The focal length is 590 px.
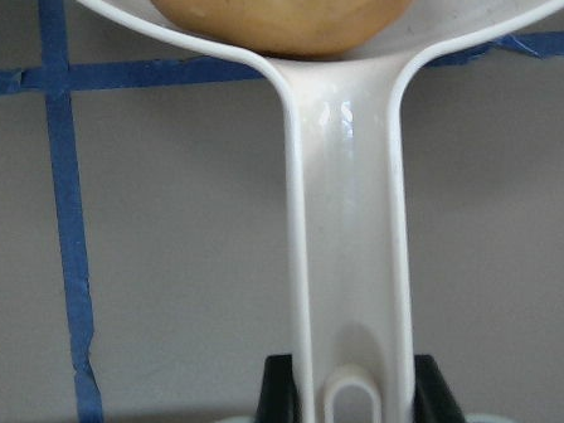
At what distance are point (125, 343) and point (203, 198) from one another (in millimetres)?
67

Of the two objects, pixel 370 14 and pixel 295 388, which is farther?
pixel 370 14

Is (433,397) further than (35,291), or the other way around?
(35,291)

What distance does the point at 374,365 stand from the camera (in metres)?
0.145

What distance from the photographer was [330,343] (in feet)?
0.482

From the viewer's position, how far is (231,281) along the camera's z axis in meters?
0.235

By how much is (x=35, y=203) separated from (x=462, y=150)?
6.62 inches

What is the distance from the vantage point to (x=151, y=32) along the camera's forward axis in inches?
6.54

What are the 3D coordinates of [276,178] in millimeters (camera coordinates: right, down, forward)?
(-2, -13, 229)

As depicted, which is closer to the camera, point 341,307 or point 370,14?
point 341,307

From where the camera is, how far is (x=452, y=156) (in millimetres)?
226

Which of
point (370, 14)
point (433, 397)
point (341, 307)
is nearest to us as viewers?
point (433, 397)

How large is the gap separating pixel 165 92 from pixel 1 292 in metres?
0.103

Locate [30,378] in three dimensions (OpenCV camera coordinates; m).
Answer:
(-0.101, 0.067, 0.244)

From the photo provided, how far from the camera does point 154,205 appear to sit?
0.761 ft

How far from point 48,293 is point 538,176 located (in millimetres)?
199

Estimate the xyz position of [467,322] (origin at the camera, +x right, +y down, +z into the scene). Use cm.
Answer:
(7.5, 4.5, 23.5)

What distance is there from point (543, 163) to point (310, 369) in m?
0.140

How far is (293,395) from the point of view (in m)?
0.134

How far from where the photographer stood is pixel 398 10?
182 mm

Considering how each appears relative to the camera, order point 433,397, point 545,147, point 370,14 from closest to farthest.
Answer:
point 433,397 → point 370,14 → point 545,147

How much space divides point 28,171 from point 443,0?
0.169m

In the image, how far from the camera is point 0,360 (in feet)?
0.797
